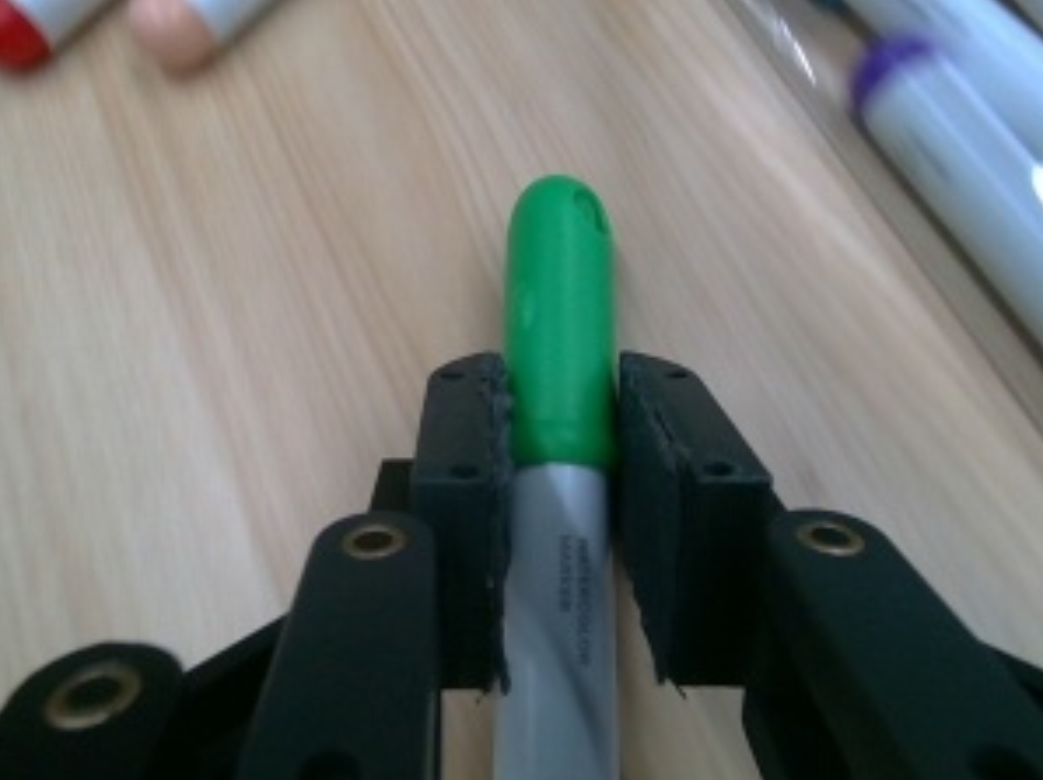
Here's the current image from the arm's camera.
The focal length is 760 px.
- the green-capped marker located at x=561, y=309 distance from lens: 9.4 centimeters
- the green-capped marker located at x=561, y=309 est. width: 1.3 centimeters
